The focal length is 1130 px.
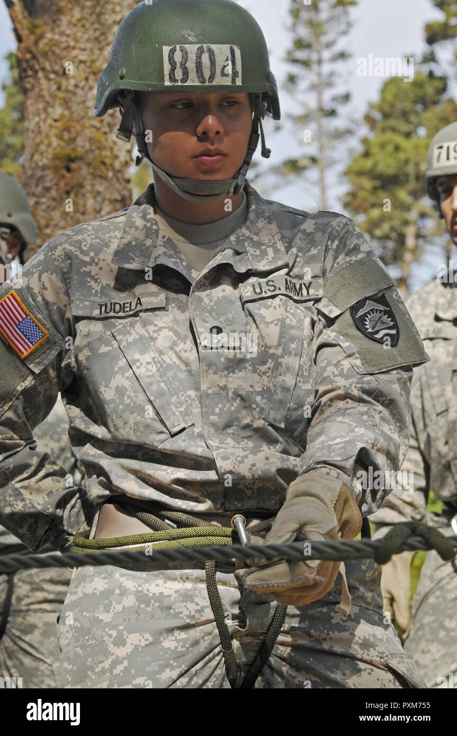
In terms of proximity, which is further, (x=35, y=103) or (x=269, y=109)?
(x=35, y=103)

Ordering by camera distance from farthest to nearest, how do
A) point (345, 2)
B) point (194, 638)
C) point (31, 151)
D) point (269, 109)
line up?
1. point (345, 2)
2. point (31, 151)
3. point (269, 109)
4. point (194, 638)

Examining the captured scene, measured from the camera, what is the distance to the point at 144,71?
3475 millimetres

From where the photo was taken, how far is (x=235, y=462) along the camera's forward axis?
3107 mm

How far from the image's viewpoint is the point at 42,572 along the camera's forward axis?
6.56 meters

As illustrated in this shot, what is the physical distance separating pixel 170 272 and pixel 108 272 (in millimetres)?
192

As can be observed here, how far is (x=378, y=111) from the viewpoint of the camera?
35844mm

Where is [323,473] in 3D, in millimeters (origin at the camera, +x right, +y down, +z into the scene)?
(245, 270, 2902)

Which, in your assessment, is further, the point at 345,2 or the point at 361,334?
the point at 345,2

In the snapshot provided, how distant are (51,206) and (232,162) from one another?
424 cm

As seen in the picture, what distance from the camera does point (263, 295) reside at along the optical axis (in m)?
3.35

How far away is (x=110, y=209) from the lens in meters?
7.28

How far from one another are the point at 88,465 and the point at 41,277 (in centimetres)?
61

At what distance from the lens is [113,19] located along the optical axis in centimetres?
743

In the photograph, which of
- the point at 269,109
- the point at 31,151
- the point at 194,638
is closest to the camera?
the point at 194,638

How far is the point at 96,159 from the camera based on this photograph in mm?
7344

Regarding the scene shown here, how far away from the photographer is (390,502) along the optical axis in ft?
21.3

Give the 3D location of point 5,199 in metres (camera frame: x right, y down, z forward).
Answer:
(-1.49, -1.13, 7.57)

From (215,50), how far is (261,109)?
0.30m

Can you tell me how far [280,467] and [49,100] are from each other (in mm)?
5008

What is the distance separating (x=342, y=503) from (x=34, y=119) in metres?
5.33

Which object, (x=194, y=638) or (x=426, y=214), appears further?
(x=426, y=214)

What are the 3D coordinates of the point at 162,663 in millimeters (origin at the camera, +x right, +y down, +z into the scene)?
(-175, 786, 3004)
